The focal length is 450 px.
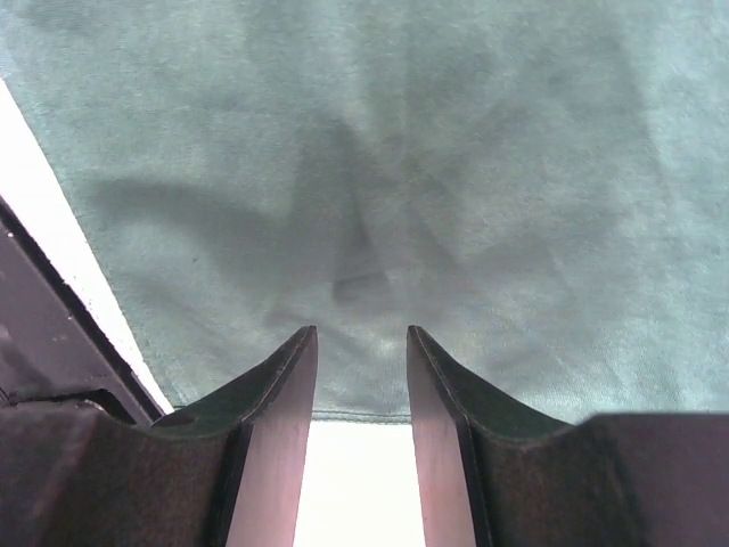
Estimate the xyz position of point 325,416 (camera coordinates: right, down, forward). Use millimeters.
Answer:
(-19, 66, 214)

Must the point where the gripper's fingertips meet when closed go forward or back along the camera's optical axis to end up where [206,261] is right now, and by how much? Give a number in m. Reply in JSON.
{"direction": "forward", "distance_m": 0.020}

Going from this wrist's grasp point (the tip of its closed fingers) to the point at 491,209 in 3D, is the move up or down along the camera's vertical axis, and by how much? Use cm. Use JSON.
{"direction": "up", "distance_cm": 4.1}

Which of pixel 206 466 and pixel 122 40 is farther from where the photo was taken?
pixel 122 40

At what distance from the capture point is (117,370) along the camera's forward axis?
8.58 inches

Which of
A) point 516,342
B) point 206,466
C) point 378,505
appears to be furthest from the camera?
point 378,505

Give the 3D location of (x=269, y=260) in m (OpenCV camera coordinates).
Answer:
(-0.035, -0.007, 0.165)

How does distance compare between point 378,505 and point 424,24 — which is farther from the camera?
point 378,505

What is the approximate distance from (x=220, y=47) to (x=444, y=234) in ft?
0.29

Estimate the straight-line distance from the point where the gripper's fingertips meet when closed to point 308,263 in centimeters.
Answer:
3.4

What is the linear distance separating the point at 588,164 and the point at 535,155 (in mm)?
15

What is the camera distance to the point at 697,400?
17.8cm

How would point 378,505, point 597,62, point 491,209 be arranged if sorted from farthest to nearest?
point 378,505, point 491,209, point 597,62

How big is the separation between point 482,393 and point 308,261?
9.0cm

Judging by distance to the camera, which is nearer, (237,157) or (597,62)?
(597,62)

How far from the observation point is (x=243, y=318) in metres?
0.18

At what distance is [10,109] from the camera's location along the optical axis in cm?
14.5

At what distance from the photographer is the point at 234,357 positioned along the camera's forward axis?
0.651 ft

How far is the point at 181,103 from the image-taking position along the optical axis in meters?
0.13

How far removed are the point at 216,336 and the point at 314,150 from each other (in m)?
0.10

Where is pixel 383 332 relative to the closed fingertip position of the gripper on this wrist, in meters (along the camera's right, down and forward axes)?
(0.009, 0.002, 0.029)

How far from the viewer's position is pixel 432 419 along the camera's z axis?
92 mm

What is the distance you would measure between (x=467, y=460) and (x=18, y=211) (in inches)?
7.40

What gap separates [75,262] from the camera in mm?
179

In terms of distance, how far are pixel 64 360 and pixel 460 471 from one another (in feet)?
0.74

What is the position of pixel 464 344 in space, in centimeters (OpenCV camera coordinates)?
(3.9, 2.6, 17.6)

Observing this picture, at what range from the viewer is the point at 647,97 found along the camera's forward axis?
118 millimetres
